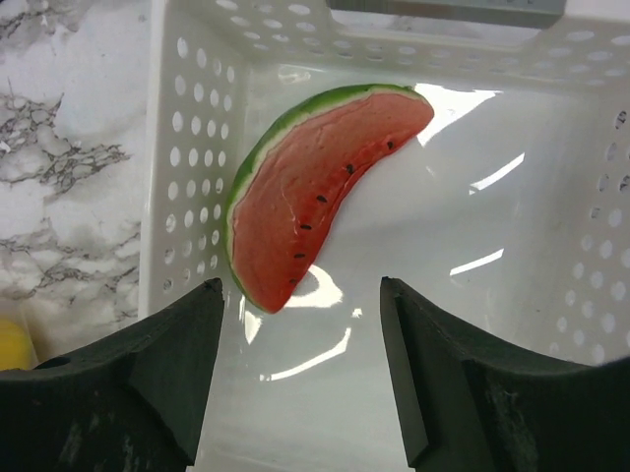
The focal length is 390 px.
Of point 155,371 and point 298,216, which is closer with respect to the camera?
point 155,371

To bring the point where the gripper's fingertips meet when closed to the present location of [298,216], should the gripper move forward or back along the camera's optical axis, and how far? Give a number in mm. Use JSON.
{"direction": "forward", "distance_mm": 62}

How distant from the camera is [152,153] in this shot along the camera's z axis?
0.154 m

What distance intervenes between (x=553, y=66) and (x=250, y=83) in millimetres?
154

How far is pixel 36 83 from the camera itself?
245 mm

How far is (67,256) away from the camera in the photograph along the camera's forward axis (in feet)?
0.872

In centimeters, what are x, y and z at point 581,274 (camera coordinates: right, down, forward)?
(13.3, 1.8, 19.2)

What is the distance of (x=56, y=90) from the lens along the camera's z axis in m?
0.244

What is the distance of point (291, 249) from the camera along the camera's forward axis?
218 mm

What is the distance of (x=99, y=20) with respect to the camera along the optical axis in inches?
9.13

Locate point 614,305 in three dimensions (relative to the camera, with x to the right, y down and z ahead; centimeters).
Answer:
(12.8, 2.9, 16.5)

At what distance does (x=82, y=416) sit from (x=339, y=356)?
0.648ft

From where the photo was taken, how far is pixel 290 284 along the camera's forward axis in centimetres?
22.9

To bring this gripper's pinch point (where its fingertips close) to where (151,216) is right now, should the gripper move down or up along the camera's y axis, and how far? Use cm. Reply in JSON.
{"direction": "up", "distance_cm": 2.9}

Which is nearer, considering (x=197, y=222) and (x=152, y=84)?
(x=152, y=84)

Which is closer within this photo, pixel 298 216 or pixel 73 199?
pixel 298 216

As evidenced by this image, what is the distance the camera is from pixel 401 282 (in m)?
0.136

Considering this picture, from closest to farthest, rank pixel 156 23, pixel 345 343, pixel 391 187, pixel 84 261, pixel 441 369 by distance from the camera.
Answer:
pixel 441 369
pixel 156 23
pixel 391 187
pixel 345 343
pixel 84 261

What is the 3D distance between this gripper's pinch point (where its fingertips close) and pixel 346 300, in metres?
0.094

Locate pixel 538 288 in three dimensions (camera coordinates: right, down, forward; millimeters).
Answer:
(126, 28, 218)

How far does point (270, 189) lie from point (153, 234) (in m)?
0.061

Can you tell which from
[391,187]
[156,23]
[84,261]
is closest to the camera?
[156,23]

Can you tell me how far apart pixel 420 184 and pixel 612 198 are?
9.0 cm

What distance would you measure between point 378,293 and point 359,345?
3.6 cm

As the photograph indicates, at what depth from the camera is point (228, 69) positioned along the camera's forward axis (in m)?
0.200

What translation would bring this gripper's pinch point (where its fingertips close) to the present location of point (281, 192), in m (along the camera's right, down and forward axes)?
(-0.013, -0.044, 0.051)

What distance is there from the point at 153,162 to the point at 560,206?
0.206 metres
